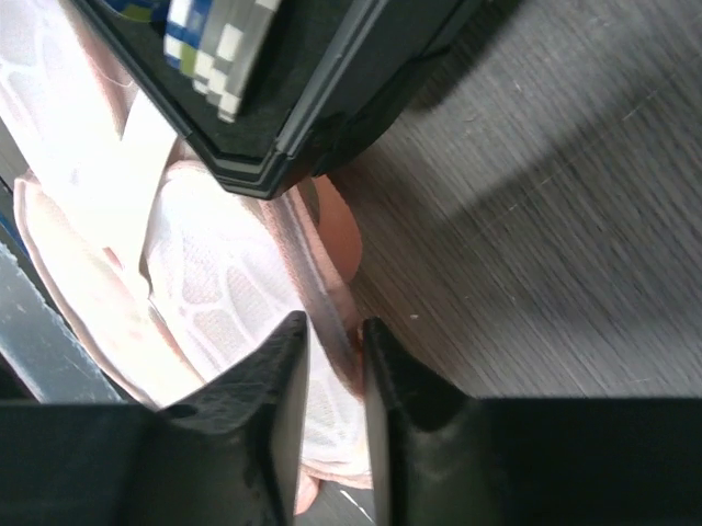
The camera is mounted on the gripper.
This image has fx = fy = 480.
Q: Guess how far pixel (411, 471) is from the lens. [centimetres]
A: Estimated at 6.1 centimetres.
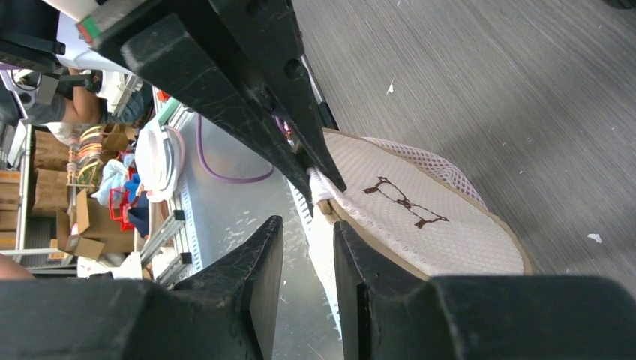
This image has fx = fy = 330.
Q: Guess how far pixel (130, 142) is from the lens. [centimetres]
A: Estimated at 342.2 centimetres.
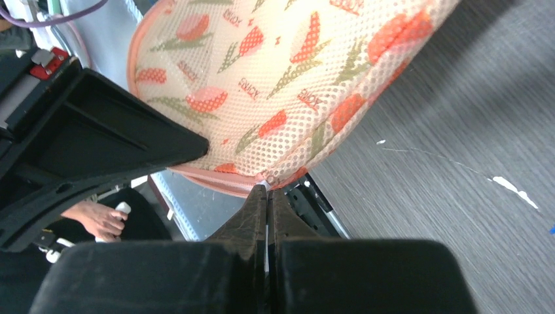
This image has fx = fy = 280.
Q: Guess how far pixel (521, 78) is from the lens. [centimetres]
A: Estimated at 15.1 centimetres.
